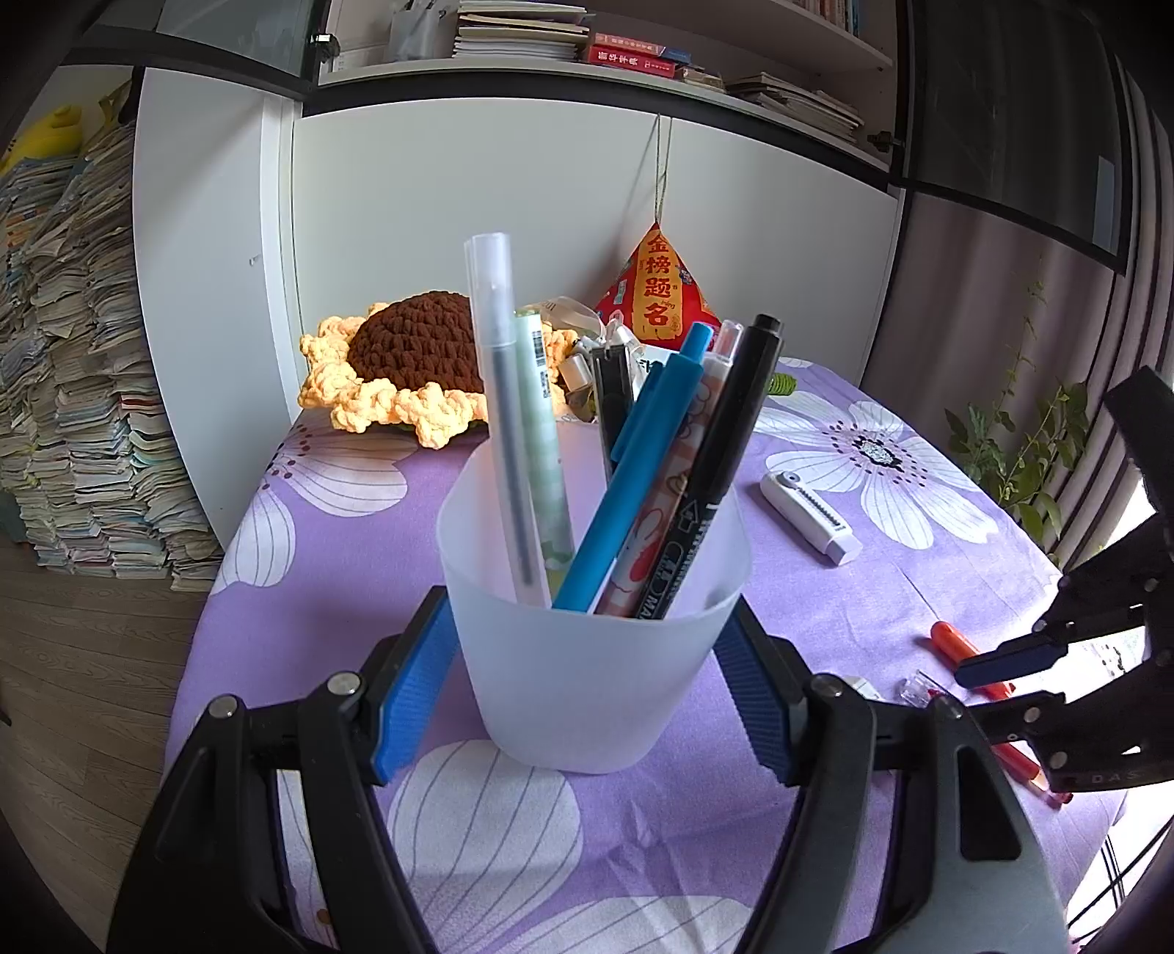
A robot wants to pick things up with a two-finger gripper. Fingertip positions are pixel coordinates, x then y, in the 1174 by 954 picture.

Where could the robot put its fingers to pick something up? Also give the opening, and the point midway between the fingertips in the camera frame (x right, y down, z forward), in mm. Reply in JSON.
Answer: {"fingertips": [[771, 532], [839, 508]], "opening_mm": 67, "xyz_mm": [134, 24, 252]}

